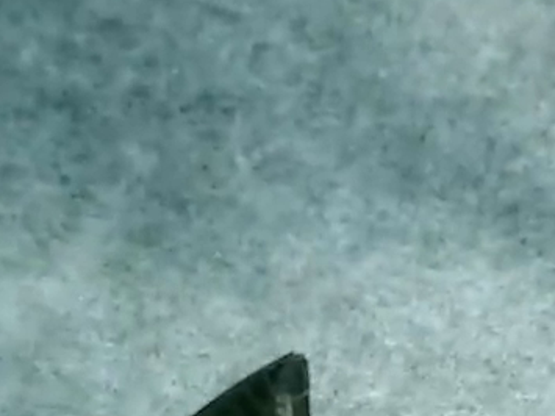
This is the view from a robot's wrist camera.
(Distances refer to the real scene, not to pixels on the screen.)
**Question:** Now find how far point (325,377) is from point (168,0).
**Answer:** Around 7.6 centimetres

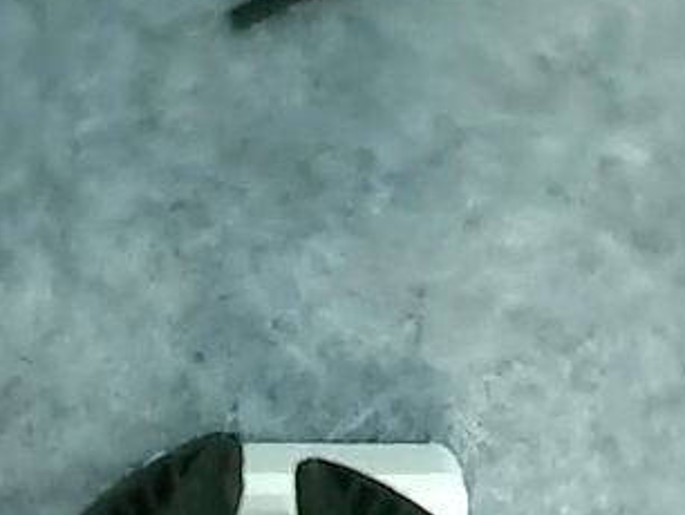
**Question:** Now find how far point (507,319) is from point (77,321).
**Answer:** Around 5.8 centimetres

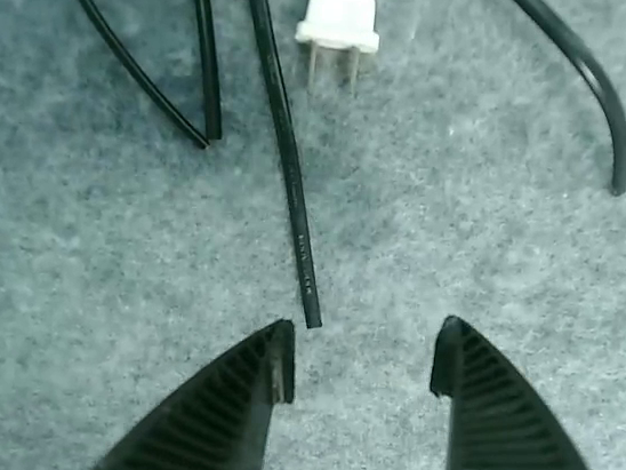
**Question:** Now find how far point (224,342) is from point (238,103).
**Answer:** Around 8.0 centimetres

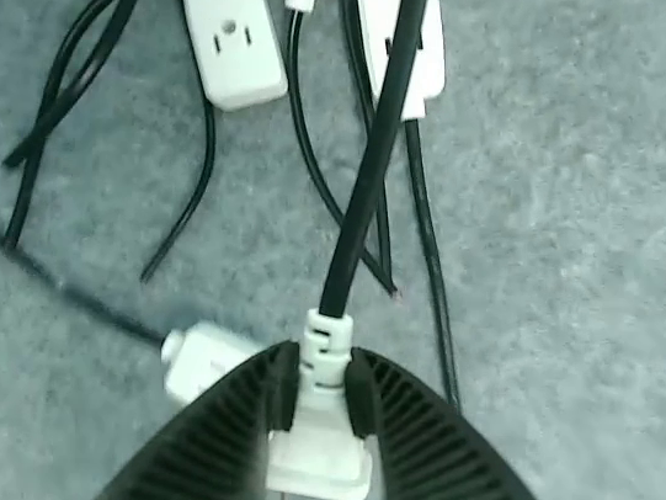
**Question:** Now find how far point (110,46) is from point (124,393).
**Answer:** Around 14.1 centimetres

